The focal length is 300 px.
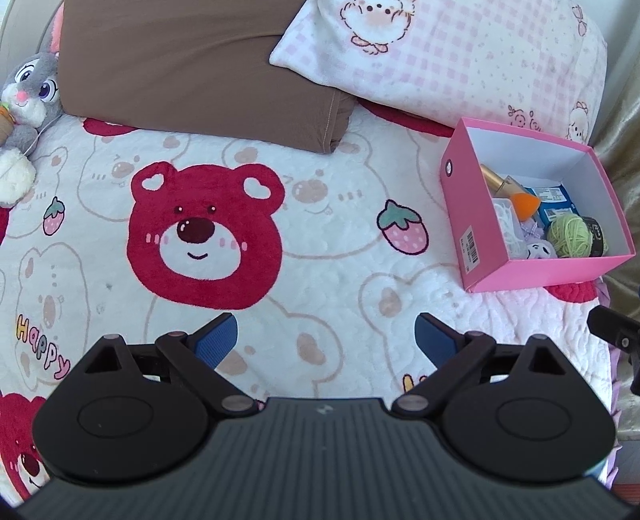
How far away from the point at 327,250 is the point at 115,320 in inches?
11.60

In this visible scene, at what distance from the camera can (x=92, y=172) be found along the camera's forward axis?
406 mm

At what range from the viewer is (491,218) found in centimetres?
28.3

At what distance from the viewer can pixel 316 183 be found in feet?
1.355

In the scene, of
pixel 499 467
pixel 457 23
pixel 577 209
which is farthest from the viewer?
pixel 577 209

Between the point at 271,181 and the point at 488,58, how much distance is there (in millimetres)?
410

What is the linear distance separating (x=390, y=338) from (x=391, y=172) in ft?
0.773

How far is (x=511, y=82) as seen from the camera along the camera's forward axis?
0.382 meters

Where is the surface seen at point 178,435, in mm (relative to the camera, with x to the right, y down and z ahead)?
(-29, 39, 47)

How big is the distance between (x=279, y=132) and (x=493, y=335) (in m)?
0.410

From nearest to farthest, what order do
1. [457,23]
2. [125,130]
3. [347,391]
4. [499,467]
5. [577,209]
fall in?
[499,467] < [347,391] < [457,23] < [577,209] < [125,130]

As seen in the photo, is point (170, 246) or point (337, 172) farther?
point (337, 172)

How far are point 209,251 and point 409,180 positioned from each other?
0.294 m

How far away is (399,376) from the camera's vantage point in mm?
305

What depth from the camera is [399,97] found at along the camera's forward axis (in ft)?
1.292

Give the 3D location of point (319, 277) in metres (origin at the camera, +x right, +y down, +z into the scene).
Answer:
(-0.004, 0.037, 0.356)

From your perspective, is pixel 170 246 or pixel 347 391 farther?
pixel 170 246

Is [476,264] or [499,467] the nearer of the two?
[499,467]

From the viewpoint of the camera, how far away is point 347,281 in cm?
35.6

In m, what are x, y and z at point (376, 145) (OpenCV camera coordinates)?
(0.083, -0.156, 0.439)

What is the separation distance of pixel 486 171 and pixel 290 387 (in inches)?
16.12

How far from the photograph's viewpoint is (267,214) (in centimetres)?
39.0

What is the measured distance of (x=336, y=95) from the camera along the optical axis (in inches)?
15.64
